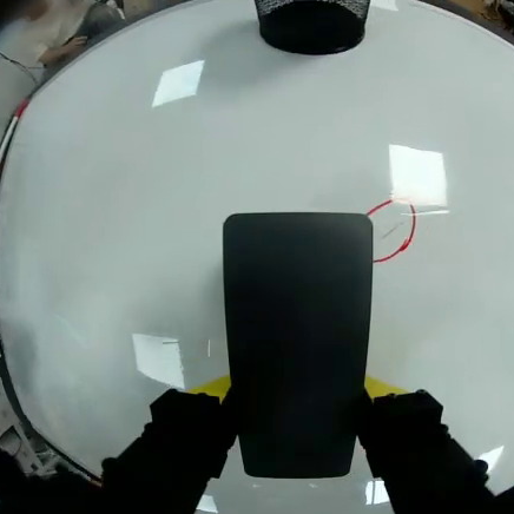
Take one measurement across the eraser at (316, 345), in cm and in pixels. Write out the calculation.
Real span ≈ 4.9 cm
Endpoints: (228, 345), (368, 345)
Apparent span = 368 - 228 = 140 px
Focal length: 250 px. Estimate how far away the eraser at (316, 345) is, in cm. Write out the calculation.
Distance from the camera = focal length · real span / apparent span = 250 · 4.9 / 140 = 8.8 cm
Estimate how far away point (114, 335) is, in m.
0.15
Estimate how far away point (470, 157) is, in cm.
12.0
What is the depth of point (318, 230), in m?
0.08
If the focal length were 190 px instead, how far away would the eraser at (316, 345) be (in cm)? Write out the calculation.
Distance from the camera = focal length · real span / apparent span = 190 · 4.9 / 140 = 6.7 cm
